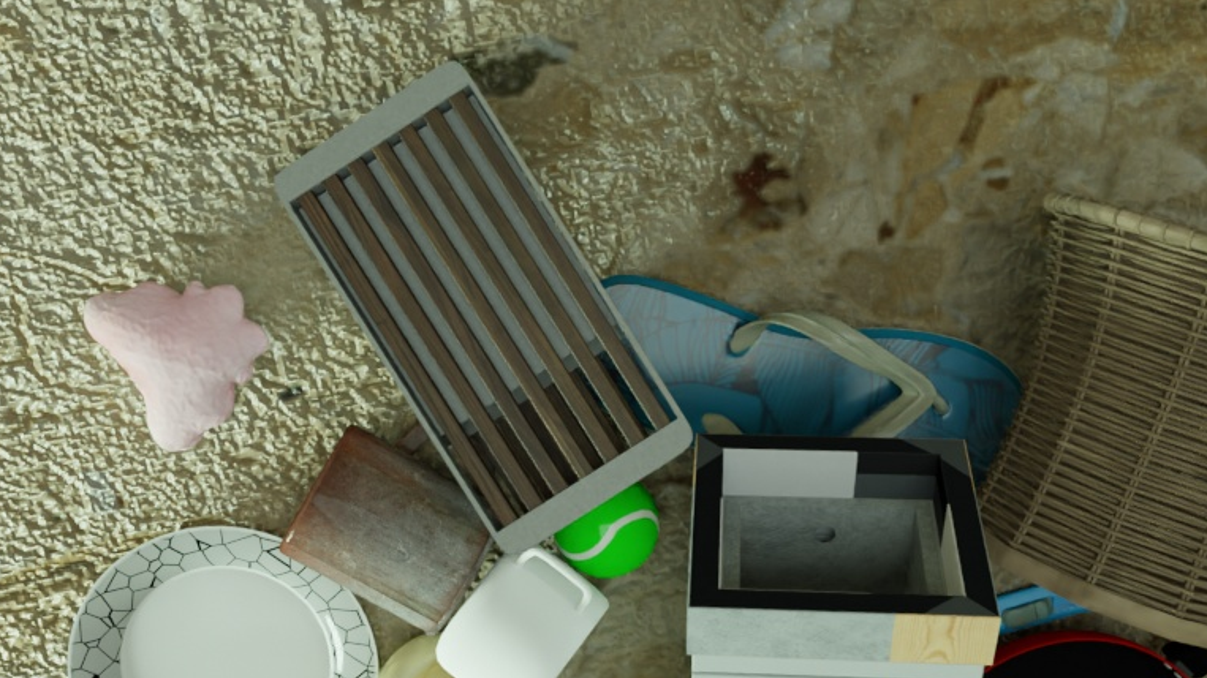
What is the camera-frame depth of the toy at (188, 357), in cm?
83.7
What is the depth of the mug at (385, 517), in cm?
86.2
